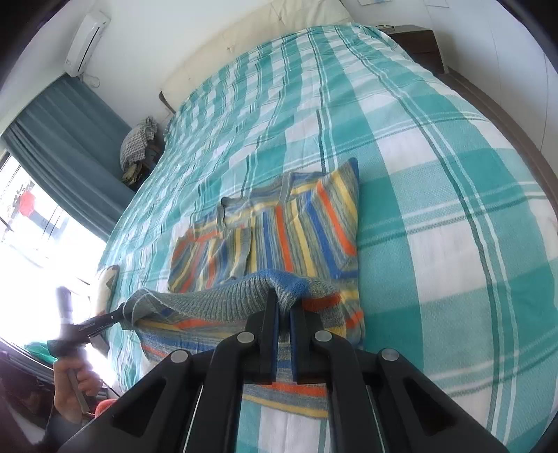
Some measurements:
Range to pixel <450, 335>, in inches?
5.4 in.

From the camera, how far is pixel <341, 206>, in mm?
254 mm.

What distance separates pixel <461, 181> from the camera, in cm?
18.2 cm.

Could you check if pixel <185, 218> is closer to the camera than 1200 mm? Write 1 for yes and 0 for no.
1

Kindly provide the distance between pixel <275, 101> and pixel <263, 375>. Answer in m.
0.845 m.

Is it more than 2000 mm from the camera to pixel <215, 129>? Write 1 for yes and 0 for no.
0

